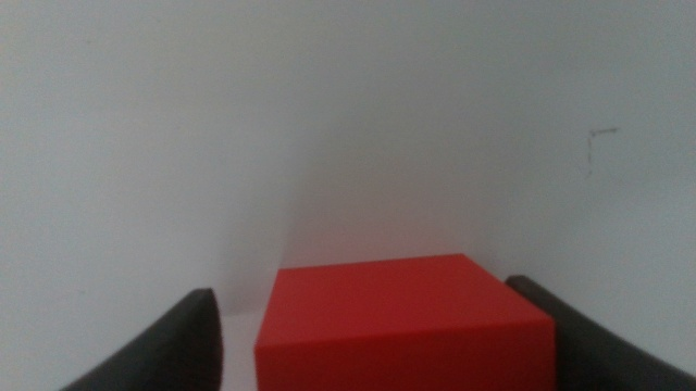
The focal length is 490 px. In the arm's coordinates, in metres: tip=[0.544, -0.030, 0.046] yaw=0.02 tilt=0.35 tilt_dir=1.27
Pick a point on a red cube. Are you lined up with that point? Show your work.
Red cube: at (401, 319)
Spot straight below the gripper: (364, 323)
Offset right in the image: about 0.004 m
Offset up in the image: about 0.007 m
Image right, in the arm's axes = (cos(yaw), sin(yaw)) = (cos(0.02), sin(0.02)) = (1.000, 0.020)
Image up, in the arm's axes = (-sin(yaw), cos(yaw)) = (-0.020, 1.000)
Move = offset right * image right + offset up * image up = 0.004 * (1.000, 0.020) + 0.007 * (-0.020, 1.000) = (0.004, 0.007) m
Goal = tip + move = (0.544, -0.030) + (0.004, 0.007) = (0.548, -0.023) m
Length of the move = sqrt(0.004^2 + 0.007^2) = 0.008 m
Lined up (within 0.02 m)? 0.008 < 0.02, so yes
